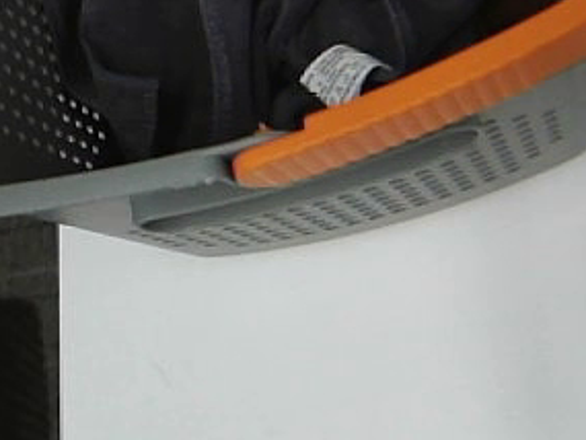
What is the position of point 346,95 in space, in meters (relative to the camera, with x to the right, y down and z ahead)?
(0.020, -0.047, 0.385)

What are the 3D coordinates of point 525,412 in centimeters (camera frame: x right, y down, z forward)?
(9.9, 8.1, 43.9)

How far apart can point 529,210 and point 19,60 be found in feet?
0.761

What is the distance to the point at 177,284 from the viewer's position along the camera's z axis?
0.502m

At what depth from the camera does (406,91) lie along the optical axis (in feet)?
0.908

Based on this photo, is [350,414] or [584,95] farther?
[350,414]

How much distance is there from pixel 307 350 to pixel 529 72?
0.228m

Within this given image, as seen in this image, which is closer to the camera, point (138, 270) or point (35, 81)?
point (35, 81)

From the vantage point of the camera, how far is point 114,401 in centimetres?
50.1

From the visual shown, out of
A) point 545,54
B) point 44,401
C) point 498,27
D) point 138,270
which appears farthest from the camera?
point 138,270

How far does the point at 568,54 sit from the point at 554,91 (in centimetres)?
5.1

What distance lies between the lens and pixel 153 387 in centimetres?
49.6

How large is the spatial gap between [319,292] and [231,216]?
11.4 centimetres

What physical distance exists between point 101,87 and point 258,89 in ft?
0.239

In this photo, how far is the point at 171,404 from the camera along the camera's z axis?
491mm

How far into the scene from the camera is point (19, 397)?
0.379 ft

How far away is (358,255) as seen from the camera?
47.5 cm

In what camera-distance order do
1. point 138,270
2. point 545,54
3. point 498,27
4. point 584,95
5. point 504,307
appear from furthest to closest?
point 138,270, point 504,307, point 498,27, point 584,95, point 545,54

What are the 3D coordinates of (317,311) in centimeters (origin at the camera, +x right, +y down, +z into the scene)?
(1.2, 4.2, 47.7)

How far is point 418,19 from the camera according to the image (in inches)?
15.39

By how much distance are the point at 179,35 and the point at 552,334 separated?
0.681 ft

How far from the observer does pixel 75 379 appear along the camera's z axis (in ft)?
1.670

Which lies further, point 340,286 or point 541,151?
point 340,286
